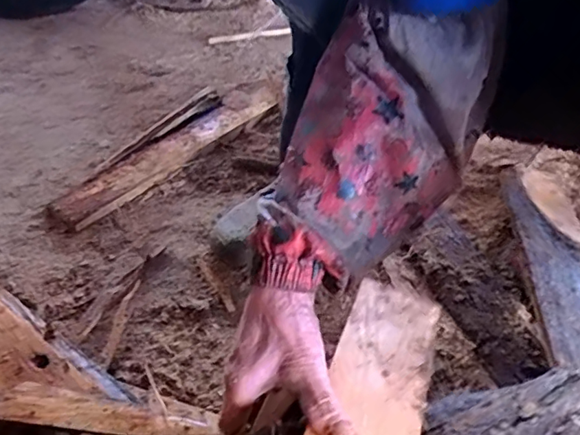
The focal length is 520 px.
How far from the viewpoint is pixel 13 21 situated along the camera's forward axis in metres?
1.374

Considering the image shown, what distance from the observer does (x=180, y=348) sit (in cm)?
56.2

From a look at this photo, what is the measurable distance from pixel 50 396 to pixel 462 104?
414 mm

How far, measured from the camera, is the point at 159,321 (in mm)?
589

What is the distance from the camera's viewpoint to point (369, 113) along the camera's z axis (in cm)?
36.7

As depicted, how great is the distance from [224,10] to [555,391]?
1.205m

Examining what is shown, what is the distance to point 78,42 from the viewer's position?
1.257m

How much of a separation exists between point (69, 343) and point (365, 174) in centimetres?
36.9

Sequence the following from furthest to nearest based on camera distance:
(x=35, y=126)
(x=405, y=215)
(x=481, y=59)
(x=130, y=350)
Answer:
(x=35, y=126) → (x=130, y=350) → (x=405, y=215) → (x=481, y=59)

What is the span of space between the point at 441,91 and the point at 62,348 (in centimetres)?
43.0

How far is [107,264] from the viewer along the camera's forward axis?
26.39 inches

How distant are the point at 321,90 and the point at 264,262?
13.0cm

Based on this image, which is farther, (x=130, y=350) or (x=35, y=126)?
(x=35, y=126)

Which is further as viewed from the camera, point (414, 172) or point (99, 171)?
point (99, 171)

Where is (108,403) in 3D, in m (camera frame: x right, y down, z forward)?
(-0.161, 0.166, 0.442)

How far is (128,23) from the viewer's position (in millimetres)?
1345

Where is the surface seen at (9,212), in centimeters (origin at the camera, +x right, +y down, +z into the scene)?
(-42.6, -0.9, 76.2)

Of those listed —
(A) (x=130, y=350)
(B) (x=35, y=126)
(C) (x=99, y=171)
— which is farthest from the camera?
(B) (x=35, y=126)

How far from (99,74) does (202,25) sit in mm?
318

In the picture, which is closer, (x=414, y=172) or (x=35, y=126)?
(x=414, y=172)

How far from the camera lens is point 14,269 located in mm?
654

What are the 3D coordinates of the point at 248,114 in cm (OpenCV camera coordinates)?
(-7.6, -18.1, 94.2)

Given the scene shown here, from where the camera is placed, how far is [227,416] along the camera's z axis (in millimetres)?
376
